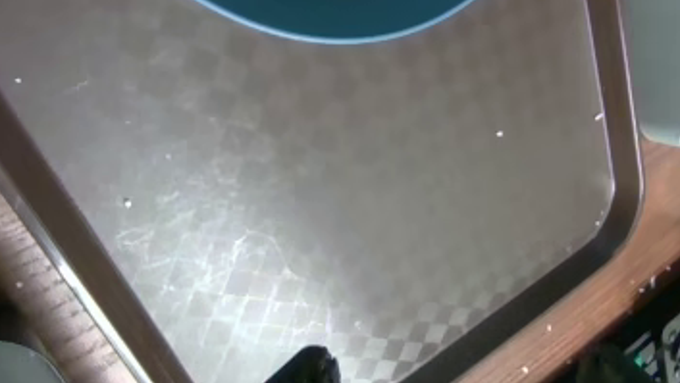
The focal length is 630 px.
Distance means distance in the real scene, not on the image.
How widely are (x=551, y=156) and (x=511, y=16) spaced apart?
0.301 ft

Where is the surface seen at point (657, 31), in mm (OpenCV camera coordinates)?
(182, -92, 331)

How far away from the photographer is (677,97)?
0.344 metres

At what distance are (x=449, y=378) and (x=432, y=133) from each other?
0.147 metres

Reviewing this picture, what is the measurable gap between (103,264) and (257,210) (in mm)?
64

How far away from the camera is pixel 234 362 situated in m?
0.313

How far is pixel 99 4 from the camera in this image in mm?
240

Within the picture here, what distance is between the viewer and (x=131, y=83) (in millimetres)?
254

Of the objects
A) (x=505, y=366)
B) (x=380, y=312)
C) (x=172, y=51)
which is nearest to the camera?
(x=172, y=51)

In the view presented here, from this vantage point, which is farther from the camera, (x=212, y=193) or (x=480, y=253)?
(x=480, y=253)

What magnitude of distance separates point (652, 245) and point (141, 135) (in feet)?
1.167

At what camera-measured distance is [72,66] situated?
244 mm

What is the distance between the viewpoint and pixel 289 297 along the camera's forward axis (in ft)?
1.030

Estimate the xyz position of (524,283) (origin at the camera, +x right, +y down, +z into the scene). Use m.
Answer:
(0.116, 0.058, 0.383)

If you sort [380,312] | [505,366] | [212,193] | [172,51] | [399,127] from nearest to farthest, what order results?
[172,51], [212,193], [399,127], [380,312], [505,366]

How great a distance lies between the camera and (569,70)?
1.123 feet

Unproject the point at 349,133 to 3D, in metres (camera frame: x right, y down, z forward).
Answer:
(0.005, -0.027, 0.298)

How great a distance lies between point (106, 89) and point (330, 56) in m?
0.090

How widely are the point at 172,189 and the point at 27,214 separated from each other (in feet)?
0.165

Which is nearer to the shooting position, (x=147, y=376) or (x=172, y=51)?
(x=172, y=51)

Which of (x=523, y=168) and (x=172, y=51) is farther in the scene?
(x=523, y=168)

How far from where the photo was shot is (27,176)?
247 mm

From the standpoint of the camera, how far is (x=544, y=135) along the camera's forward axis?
35.0cm
